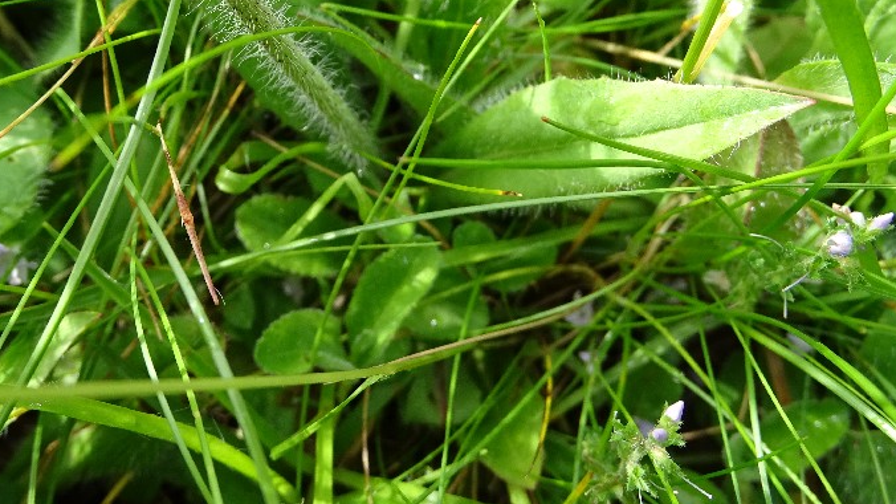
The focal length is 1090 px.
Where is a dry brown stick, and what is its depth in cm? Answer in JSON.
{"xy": [187, 218], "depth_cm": 17.6}
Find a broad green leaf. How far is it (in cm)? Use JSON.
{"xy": [611, 118], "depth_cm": 17.8}
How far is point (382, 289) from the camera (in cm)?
19.6
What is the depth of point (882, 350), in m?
0.202
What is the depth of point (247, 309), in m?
0.210
